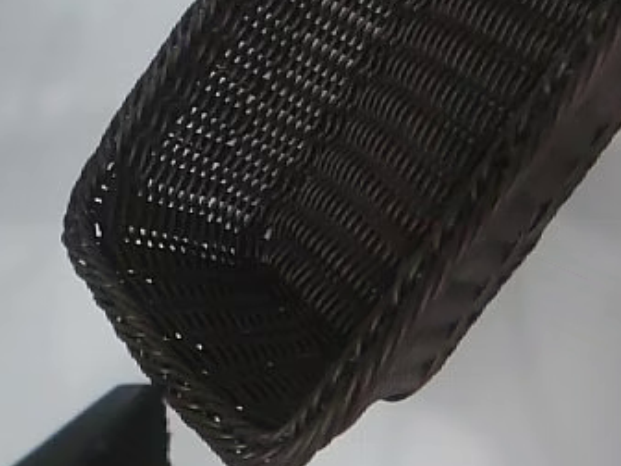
Query: How far is the surface at 226,243 to the surface at 450,280, in centimetres?
Result: 18.4 cm
Query: Where along the depth axis is the surface at 226,243, counting from the camera, in centimetres?
Result: 46.6 cm
Query: What's the distance between the surface at 257,102 and the surface at 74,69, in centimetres?
Result: 25.2 cm
Query: Compute the norm of the vector from the surface at 575,150 to the surface at 610,152. Use centimetres.
Result: 4.3 cm
Query: Given the surface at 610,152 and the surface at 450,280, return the one closer to the camera.
Result: The surface at 450,280
